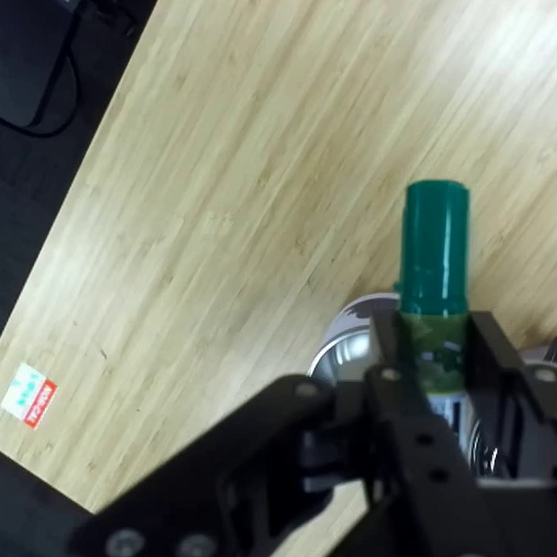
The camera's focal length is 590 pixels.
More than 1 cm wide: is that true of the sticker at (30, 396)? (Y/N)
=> Y.
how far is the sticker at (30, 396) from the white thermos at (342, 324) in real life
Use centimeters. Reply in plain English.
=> Straight-line distance, the white thermos at (342, 324) to the sticker at (30, 396): 30.9 cm.
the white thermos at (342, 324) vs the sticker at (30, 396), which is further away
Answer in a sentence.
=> Measured from the camera, the farther of the white thermos at (342, 324) and the sticker at (30, 396) is the sticker.
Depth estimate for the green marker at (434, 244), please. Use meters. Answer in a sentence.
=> The range from the camera to the green marker at (434, 244) is 0.157 m.
